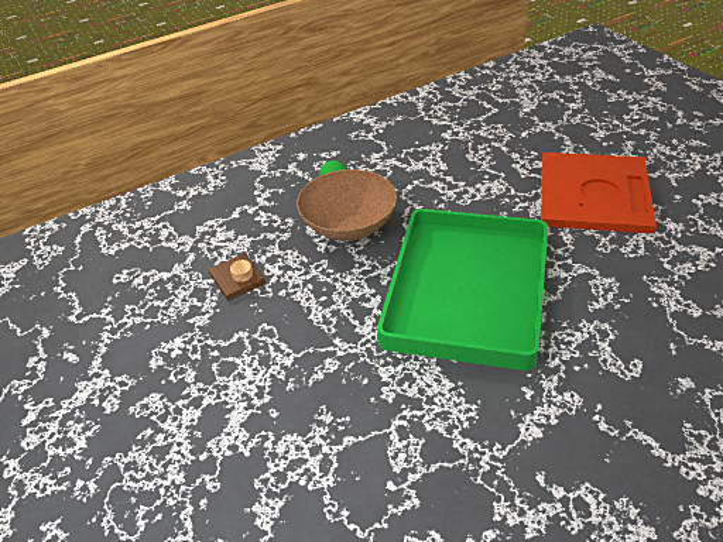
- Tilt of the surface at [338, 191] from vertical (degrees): 39
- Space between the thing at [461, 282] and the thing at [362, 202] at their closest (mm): 26
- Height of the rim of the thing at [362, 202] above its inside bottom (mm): 49
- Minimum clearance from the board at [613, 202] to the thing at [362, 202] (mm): 204
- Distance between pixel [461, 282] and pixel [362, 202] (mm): 211
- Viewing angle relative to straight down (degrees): 47
